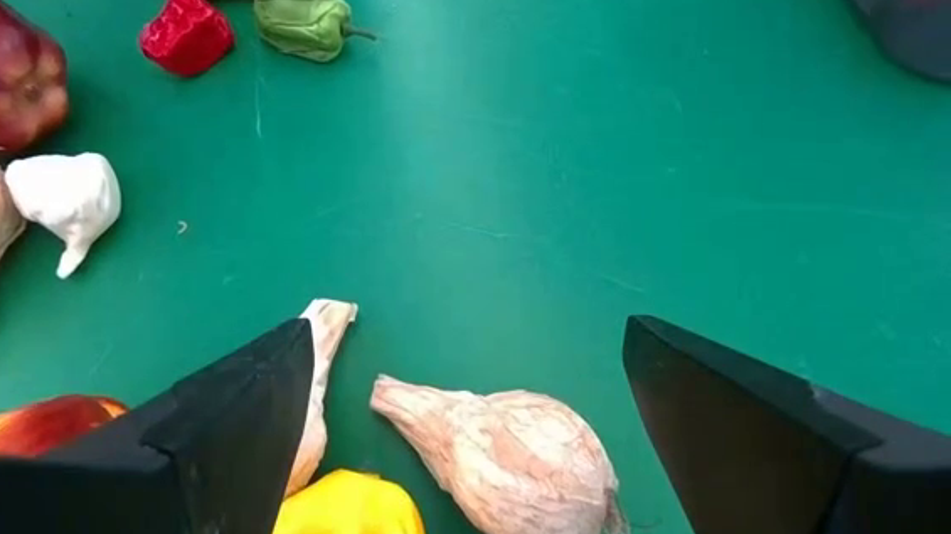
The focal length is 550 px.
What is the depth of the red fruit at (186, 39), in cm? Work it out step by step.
Physical size ≈ 3.1 cm
Edge pixels: (165, 68), (212, 6)
Apparent size = √((212 − 165)² + (68 − 6)²) = 78 px
Depth = focal length × physical size ÷ apparent size = 550 × 3.1 ÷ 78 = 21.9 cm
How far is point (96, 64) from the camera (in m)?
0.234
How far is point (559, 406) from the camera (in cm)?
14.1
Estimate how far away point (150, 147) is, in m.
0.217
